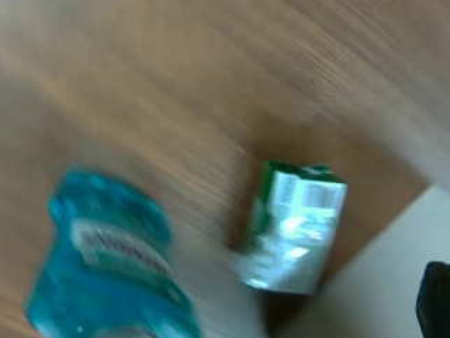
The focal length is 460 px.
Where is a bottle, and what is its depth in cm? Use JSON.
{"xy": [108, 306], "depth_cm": 17.4}
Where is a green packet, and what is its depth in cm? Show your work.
Position in the image: (300, 199)
Edges: (274, 291), (308, 167)
Span in the image = √((308 − 274)² + (291 − 167)²) = 129 px
Physical span ≈ 8.8 cm
Depth = focal length × physical span ÷ span in the image = 460 × 8.8 ÷ 129 = 31.4 cm
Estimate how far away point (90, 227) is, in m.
0.229
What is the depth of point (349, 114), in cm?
32.7
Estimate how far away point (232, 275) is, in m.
0.340
